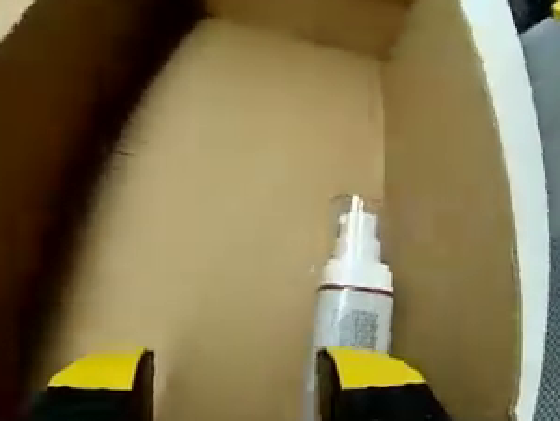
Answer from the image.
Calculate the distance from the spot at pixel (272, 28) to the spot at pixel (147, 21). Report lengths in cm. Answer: Approximately 7.9 centimeters.
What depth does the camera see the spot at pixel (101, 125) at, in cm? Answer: About 17.1 centimeters.
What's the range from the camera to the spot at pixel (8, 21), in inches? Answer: Roughly 3.7 inches from the viewpoint.
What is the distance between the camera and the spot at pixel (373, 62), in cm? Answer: Its depth is about 23.3 centimeters.
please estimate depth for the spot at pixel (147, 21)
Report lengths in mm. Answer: It's roughly 188 millimeters from the lens.
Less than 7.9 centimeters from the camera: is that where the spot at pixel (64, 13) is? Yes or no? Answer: No.
